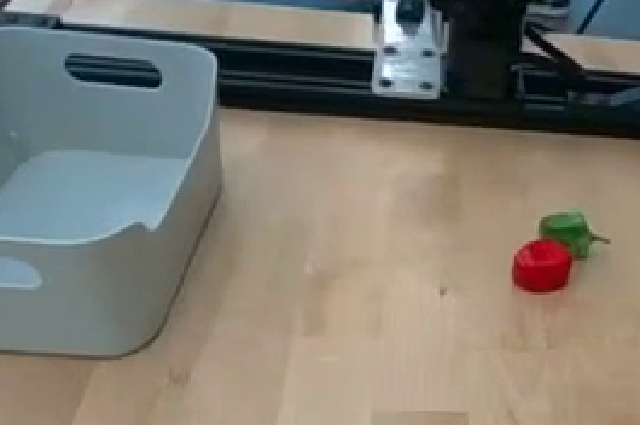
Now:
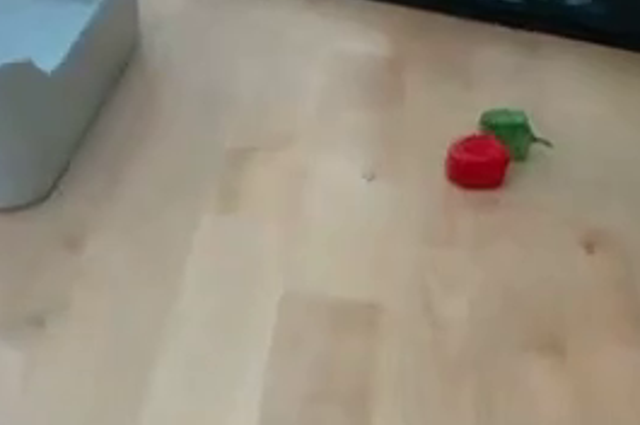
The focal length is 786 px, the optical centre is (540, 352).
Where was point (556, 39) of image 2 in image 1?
[600, 139]
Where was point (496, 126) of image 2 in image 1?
[556, 230]
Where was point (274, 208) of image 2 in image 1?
[357, 330]
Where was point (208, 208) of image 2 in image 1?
[298, 336]
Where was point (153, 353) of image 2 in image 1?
out of view
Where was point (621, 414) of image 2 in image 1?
out of view
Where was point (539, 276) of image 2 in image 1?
[612, 370]
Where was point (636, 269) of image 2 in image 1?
out of view
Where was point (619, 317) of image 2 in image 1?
out of view
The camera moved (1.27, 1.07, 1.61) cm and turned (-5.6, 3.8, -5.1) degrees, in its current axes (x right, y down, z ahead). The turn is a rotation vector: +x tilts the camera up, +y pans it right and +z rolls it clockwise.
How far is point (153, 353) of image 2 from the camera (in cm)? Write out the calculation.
Same point in image 1: out of view, so can't triangulate
Estimated depth ≈ 34.2 cm
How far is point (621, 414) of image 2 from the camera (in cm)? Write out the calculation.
Same point in image 1: out of view, so can't triangulate
Estimated depth ≈ 38.5 cm
